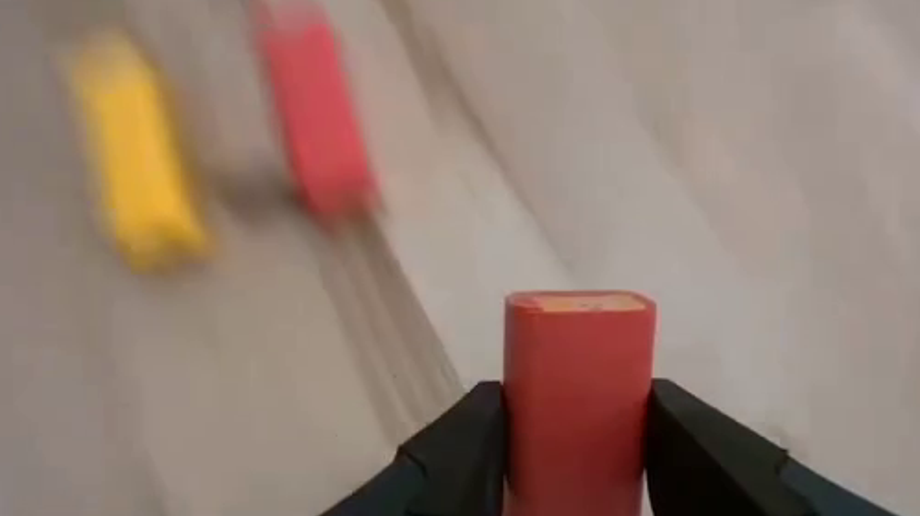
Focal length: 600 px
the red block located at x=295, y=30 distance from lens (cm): 20.7
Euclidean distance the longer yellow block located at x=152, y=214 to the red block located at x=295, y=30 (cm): 7.9
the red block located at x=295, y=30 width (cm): 2.5
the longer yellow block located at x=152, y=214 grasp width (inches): 1.1
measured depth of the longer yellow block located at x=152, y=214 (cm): 19.1
